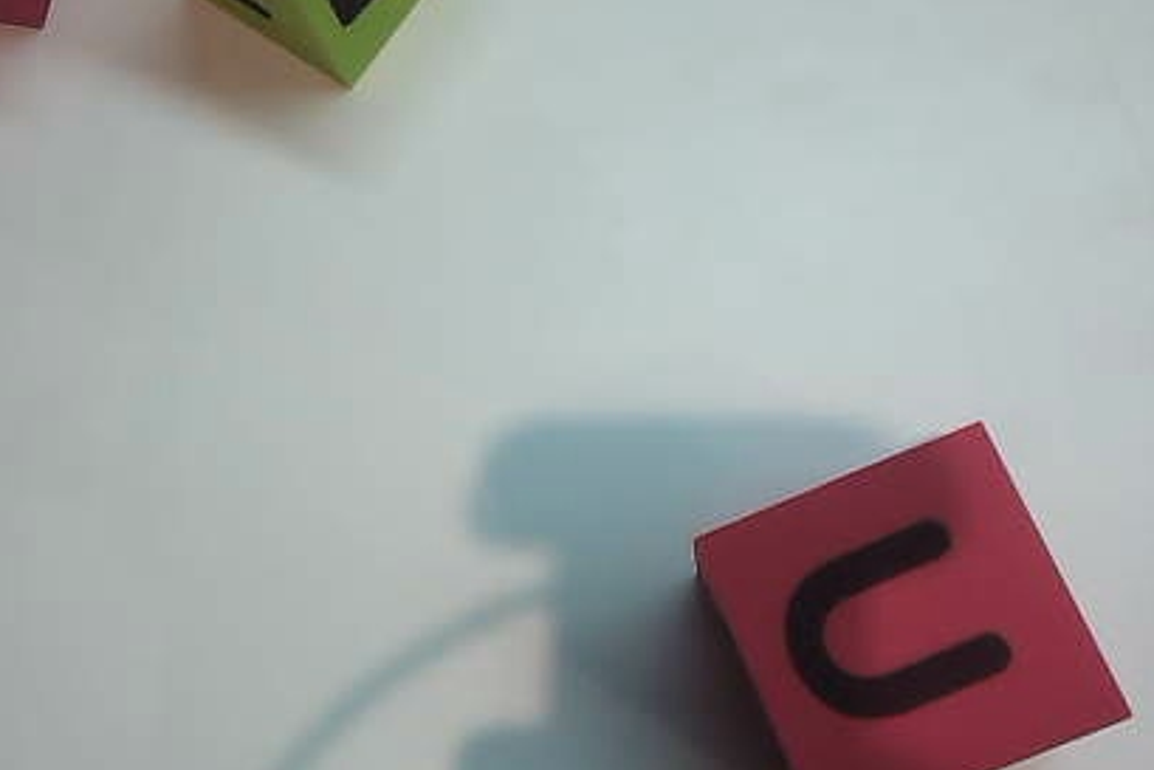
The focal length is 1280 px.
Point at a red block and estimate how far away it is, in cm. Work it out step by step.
Pixel: (912, 638)
Opposite edges: (759, 692), (1055, 567)
Size in the image = √((1055 - 759)² + (692 - 567)²) = 321 px
Actual size ≈ 4.9 cm
Distance = focal length × actual size / size in the image = 1280 × 4.9 / 321 = 19.5 cm
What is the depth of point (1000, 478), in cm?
20.2
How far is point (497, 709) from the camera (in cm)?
25.3
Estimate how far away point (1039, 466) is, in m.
0.250
